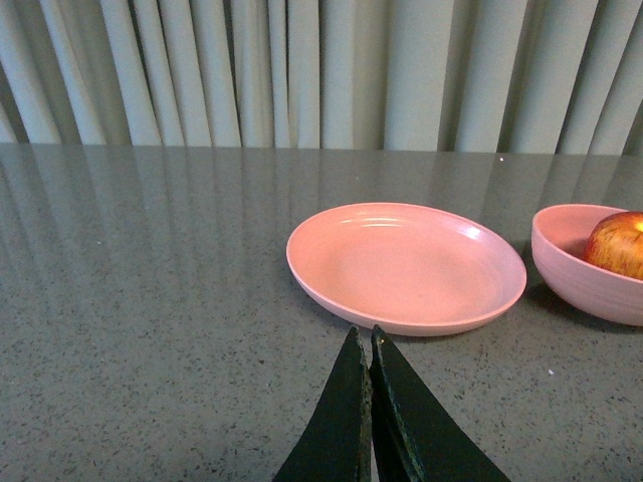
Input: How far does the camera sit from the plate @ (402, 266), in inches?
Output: Roughly 13.7 inches
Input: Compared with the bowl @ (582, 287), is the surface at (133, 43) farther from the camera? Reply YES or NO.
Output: YES
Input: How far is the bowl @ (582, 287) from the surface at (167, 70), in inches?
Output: Roughly 25.4 inches
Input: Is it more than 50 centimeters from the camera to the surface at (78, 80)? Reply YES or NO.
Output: YES
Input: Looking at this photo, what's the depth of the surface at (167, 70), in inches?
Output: Roughly 25.3 inches
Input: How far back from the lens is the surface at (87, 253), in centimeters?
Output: Roughly 37.1 centimeters
